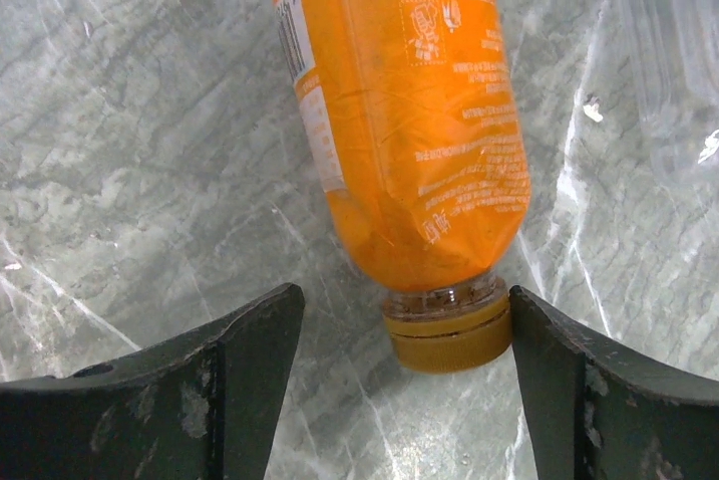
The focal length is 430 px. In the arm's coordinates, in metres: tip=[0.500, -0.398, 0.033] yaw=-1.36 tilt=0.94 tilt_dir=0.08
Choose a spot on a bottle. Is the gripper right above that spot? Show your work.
Bottle: at (396, 60)
Where the gripper would land: (403, 292)
Gap right in the picture: about -0.009 m
Gap up in the picture: about 0.057 m
Picture right, in the arm's axes = (cos(yaw), sin(yaw)) = (cos(-1.36), sin(-1.36)) = (0.209, -0.978)
Picture up, in the arm's axes = (-sin(yaw), cos(yaw)) = (0.978, 0.209)
Move = gap right * picture right + gap up * picture up = -0.009 * (0.209, -0.978) + 0.057 * (0.978, 0.209) = (0.054, 0.021) m
Target = tip + move = (0.500, -0.398) + (0.054, 0.021) = (0.554, -0.377) m
Distance to move = sqrt(0.054^2 + 0.021^2) = 0.058 m
Lined up (within 0.02 m)? 0.058 >= 0.02, so no
